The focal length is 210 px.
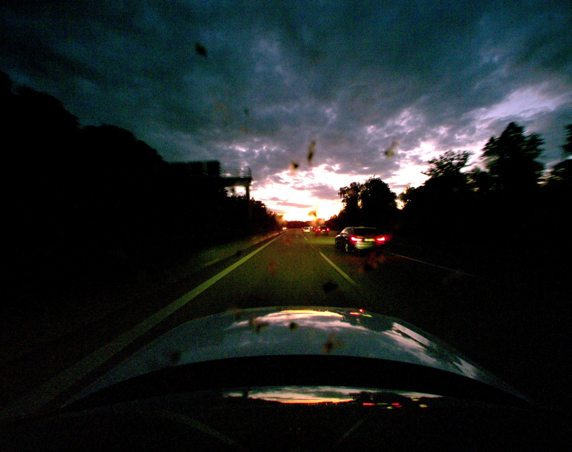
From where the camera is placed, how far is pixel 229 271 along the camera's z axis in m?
6.94

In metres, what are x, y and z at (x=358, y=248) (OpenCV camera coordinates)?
(3.14, 1.08, 9.80)

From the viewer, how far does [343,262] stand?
27.4 feet

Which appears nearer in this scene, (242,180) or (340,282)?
(340,282)

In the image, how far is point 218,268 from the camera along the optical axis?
7455 mm

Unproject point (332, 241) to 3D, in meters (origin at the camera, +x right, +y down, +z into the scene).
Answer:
(3.96, 1.54, 20.25)

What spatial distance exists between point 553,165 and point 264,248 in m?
82.3

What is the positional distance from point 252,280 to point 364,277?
3141 millimetres

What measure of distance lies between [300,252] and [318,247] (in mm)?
2563

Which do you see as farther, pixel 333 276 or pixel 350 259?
pixel 350 259

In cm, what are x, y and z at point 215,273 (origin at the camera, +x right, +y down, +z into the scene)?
(-234, 150, 671)

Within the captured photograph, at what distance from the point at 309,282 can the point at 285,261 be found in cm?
331

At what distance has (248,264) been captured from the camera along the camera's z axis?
830 centimetres

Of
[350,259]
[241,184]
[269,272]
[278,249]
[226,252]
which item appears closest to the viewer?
[269,272]

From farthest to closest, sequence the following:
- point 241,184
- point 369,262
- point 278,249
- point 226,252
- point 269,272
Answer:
point 241,184
point 278,249
point 226,252
point 369,262
point 269,272

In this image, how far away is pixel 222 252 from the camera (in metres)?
10.3

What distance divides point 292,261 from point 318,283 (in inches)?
133

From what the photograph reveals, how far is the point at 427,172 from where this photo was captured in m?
71.7

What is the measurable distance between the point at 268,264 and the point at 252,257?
2.23m

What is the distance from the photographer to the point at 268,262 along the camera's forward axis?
8649 millimetres

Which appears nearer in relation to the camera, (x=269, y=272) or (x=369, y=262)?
(x=269, y=272)

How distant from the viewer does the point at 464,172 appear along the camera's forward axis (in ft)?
226

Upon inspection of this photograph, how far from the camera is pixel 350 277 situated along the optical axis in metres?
6.01
